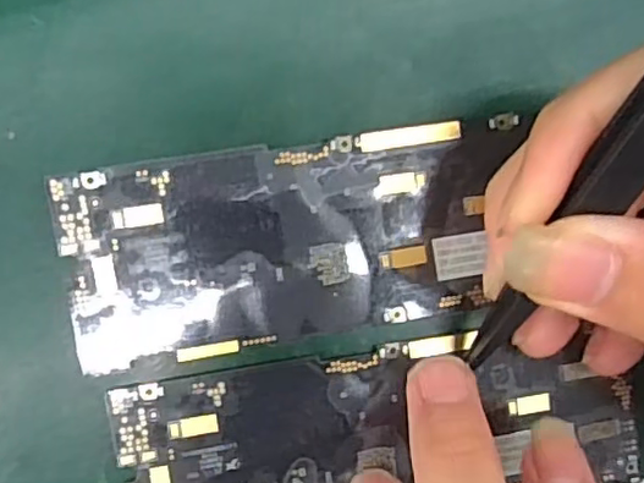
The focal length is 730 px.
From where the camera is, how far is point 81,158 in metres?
0.164

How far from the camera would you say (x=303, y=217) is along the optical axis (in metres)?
0.170

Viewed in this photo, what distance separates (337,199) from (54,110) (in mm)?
65

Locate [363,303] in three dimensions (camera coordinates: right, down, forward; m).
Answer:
(0.010, 0.015, 0.171)

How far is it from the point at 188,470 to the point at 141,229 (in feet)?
0.184

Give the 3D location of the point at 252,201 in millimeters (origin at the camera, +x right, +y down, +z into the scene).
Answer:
(-16, -9, 168)

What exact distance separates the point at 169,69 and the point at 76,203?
0.119 ft

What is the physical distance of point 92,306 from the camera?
0.162 metres

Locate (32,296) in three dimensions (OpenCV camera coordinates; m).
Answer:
(-0.065, 0.013, 0.163)

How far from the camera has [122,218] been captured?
164mm

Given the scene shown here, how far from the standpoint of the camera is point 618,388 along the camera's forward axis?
17.8 centimetres

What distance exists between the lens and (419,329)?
173mm

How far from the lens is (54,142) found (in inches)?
6.45

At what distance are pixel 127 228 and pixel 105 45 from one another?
0.130ft

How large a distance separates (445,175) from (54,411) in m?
0.105

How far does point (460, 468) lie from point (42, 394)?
0.310ft

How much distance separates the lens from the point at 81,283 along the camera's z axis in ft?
0.532

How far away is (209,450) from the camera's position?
165 mm
